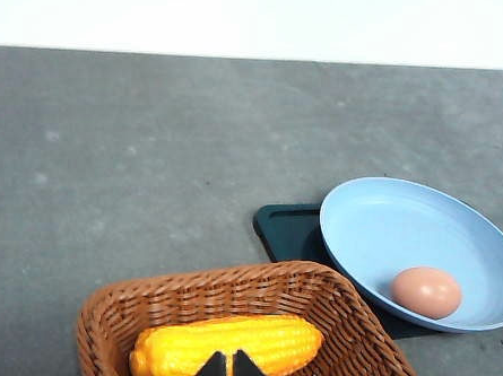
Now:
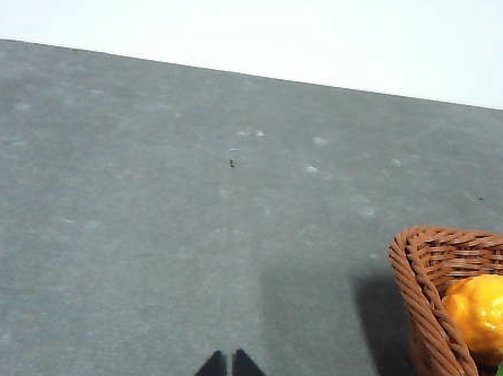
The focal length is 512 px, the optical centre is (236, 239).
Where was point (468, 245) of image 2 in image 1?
[156, 293]
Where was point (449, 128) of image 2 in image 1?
[189, 92]
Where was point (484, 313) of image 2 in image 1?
[157, 369]
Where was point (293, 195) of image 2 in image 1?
[17, 222]
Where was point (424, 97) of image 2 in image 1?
[168, 52]
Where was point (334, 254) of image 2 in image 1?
[57, 291]
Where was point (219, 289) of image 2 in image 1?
out of view
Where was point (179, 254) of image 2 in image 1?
out of view
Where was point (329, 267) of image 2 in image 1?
[52, 308]
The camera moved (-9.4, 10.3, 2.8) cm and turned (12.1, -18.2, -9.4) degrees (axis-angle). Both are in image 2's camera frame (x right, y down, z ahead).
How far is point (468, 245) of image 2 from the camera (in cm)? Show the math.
Same point in image 1: (156, 293)
Lens distortion: small
Without the rotation = (156, 293) rotated by (-12.1, 18.2, 9.4) degrees = (303, 406)
Parallax in x = 303 - 468 = -165 px
Pixels from centre = 303 - 236 = 67 px
Depth = (focal length · move right - pixels from centre · move ahead) / parallax = (512 · (-9.4) - 67 · 2.8) / (-165) = (-4812.8 - 187.6) / (-165) = -5000.4 / (-165) = 30.3 cm
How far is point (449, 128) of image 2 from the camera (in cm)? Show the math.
Same point in image 1: (189, 92)
Lens distortion: small
Without the rotation = (189, 92) rotated by (-12.1, 18.2, 9.4) degrees = (368, 210)
Parallax in y = 210 - 128 = 82 px
Pixels from centre = 210 - 239 = -29 px
Depth = (focal length · move down - pixels from centre · move ahead) / parallax = (512 · 10.3 - (-29) · 2.8) / 82 = (5273.6 - (-81.2)) / 82 = 5354.8 / 82 = 65.3 cm
